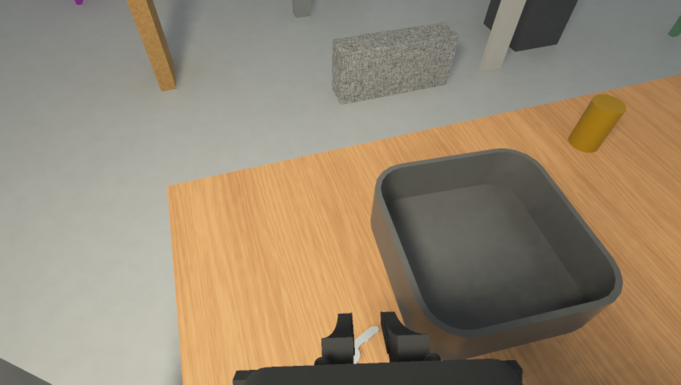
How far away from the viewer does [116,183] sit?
155.9 cm

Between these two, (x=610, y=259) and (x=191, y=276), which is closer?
(x=610, y=259)

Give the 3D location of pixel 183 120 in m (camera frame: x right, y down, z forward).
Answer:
(-0.710, -0.325, 1.806)

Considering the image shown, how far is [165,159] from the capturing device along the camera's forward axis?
5.408 ft

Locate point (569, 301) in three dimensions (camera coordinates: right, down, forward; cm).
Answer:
(17.4, 8.3, 30.3)

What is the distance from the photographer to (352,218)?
352mm

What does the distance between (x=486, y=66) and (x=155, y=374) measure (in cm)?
198.4

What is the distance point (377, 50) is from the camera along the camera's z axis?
1.740 meters

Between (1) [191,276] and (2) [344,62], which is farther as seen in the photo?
(2) [344,62]

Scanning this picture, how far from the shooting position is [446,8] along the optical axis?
8.431ft

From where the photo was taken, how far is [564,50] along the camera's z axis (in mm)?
2270

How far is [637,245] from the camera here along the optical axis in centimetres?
34.0

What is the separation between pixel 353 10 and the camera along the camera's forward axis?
99.17 inches

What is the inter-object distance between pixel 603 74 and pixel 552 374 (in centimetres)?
235.9

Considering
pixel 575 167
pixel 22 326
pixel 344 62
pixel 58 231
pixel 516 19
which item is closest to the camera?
pixel 575 167

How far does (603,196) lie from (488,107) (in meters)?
1.668

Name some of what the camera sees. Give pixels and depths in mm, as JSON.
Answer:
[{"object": "cylinder", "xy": [597, 123], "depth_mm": 387}, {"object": "tray", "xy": [487, 253], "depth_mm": 329}]

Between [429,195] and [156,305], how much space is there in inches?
45.19
